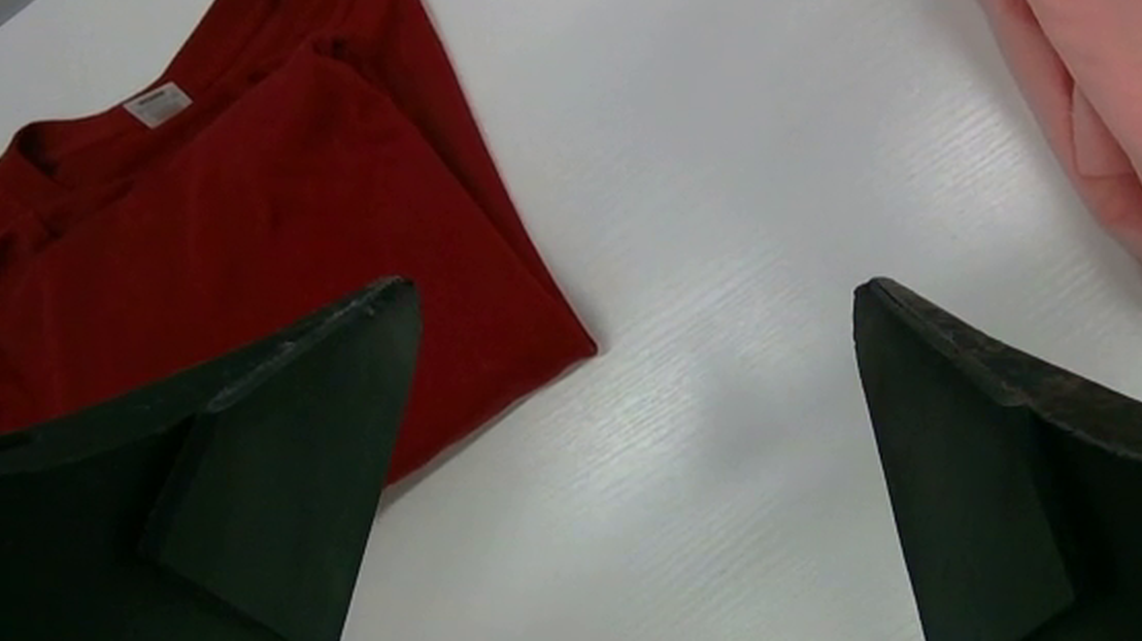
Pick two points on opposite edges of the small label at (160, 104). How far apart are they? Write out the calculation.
True size ≈ 2.6 cm
Edge pixels: (136, 117), (184, 93)
Apparent size = sqrt((184 - 136)^2 + (117 - 93)^2) = 54 px
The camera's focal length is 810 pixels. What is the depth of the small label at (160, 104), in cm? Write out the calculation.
Distance from the camera = focal length * true size / apparent size = 810 * 2.6 / 54 = 39.0 cm
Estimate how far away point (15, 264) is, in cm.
38.4
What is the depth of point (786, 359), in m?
0.333
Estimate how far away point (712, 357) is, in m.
0.339
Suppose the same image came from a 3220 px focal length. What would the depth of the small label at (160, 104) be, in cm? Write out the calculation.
Distance from the camera = focal length * true size / apparent size = 3220 * 2.6 / 54 = 155.0 cm
